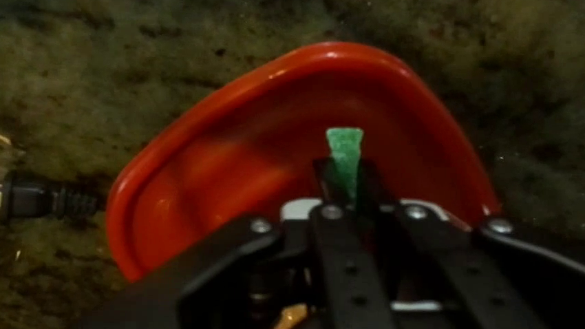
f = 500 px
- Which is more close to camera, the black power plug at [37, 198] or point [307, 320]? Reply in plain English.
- Between point [307, 320] and the black power plug at [37, 198], the nearer to the camera turns out to be point [307, 320].
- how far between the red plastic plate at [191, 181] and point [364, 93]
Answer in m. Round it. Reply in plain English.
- The red plastic plate at [191, 181] and point [364, 93] are 0.08 meters apart.
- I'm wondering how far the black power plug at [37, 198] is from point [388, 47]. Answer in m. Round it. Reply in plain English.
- A straight line from point [388, 47] to the black power plug at [37, 198] would be 0.15 meters long.
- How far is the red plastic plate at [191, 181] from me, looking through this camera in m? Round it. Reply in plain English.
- The distance from the camera to the red plastic plate at [191, 181] comes out to 0.21 meters.
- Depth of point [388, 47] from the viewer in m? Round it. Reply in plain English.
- The distance from the camera to point [388, 47] is 0.20 meters.
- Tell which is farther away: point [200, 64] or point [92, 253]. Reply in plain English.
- For point [200, 64] versus point [92, 253], the deeper object is point [92, 253].
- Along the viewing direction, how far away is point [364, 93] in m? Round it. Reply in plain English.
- In camera coordinates, point [364, 93] has a depth of 0.20 meters.
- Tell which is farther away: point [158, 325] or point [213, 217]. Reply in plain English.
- From the camera's viewpoint, the farther of point [158, 325] and point [213, 217] is point [213, 217].
